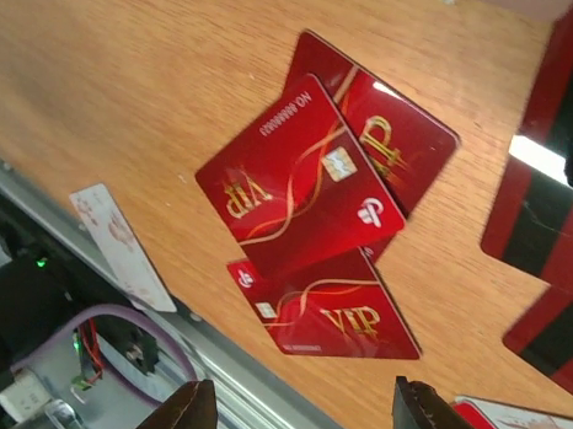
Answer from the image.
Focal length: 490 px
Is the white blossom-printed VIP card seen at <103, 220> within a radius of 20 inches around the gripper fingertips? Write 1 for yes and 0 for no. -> 1
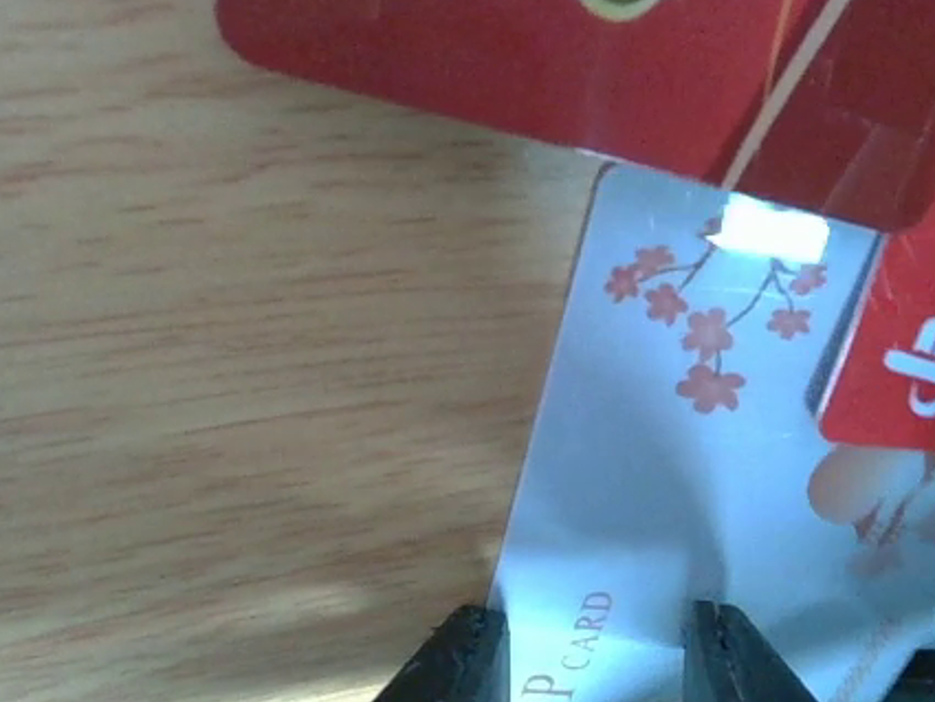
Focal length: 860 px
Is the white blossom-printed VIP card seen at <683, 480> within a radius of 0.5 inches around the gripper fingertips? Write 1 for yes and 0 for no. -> 0
